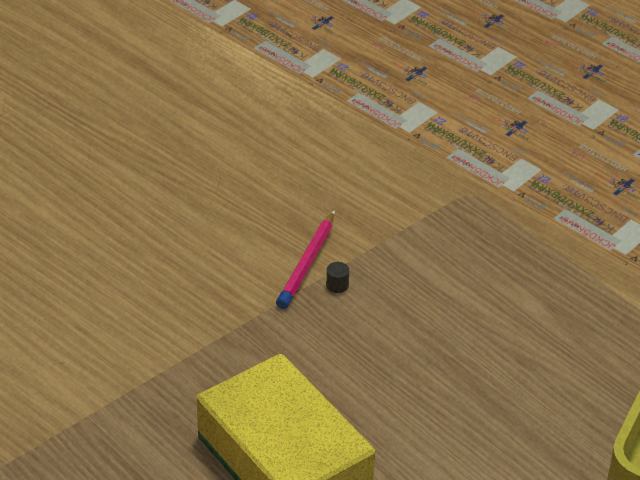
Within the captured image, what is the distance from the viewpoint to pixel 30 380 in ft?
3.752

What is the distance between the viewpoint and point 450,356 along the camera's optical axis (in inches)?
45.88

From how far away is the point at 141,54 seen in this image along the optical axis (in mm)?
1404

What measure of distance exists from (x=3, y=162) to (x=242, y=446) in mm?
357

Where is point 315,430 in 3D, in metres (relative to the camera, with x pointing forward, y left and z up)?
(1.064, 0.003, -0.113)

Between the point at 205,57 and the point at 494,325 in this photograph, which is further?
the point at 205,57

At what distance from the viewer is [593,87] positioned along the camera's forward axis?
8.740ft

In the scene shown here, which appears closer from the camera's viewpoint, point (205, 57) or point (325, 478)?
point (325, 478)

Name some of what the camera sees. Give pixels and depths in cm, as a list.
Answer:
- pencil (305, 262): 121.7 cm

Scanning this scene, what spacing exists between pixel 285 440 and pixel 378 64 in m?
1.685

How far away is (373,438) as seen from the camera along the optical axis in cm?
111.1

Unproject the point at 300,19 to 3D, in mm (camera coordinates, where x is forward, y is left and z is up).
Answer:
(2777, 30, 342)

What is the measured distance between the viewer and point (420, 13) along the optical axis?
279.6cm

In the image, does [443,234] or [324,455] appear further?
[443,234]

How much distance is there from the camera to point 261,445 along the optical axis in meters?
1.054

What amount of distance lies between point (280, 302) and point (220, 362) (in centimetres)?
6.3

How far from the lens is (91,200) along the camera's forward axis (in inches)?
50.17

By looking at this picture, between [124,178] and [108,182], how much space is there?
0.040ft
